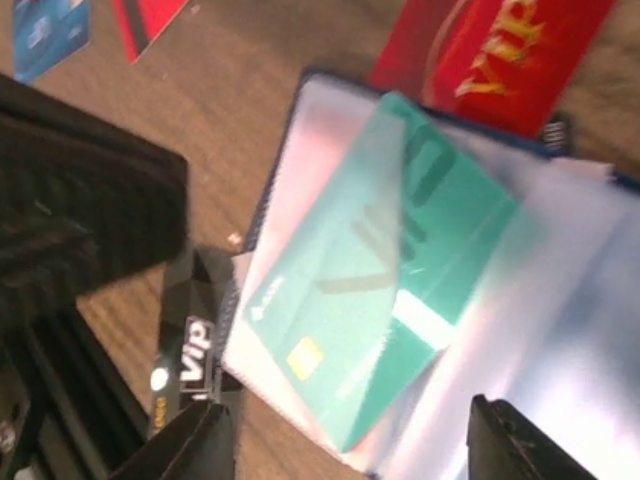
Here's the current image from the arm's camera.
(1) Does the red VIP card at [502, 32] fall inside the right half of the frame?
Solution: Yes
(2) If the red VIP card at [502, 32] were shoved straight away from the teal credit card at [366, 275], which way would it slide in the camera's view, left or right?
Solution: Right
